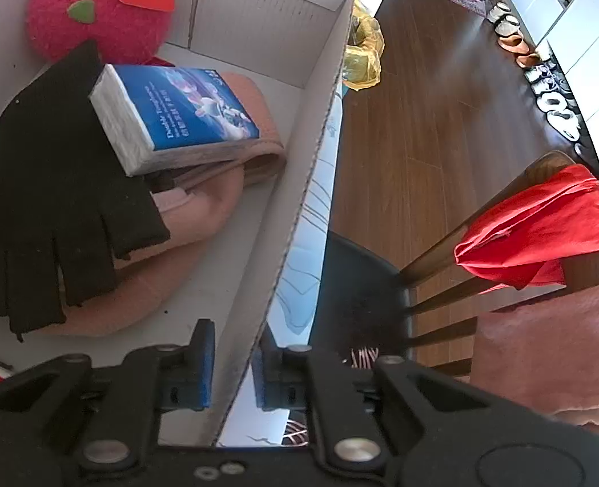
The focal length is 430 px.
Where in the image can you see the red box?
(300, 159)

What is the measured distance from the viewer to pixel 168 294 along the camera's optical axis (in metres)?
0.207

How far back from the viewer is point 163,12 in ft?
0.754

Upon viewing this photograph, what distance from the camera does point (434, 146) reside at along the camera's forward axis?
1468 millimetres

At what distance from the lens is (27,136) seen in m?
0.172

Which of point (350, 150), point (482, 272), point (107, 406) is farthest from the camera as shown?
point (350, 150)

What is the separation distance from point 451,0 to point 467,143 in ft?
3.823

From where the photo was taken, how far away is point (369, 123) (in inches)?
55.45

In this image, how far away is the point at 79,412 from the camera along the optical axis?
0.067 meters

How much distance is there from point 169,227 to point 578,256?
40.7 centimetres

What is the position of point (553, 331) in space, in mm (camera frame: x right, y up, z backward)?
(259, -89, -370)

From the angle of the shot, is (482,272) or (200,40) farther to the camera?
(482,272)

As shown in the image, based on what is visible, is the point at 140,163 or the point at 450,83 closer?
the point at 140,163

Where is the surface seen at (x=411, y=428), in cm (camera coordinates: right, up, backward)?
(2.0, -3.2, -6.8)

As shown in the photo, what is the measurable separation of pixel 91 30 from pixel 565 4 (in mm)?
2572

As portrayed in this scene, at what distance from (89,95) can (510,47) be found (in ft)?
8.160

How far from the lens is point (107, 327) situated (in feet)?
0.628

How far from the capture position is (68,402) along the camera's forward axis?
64 mm
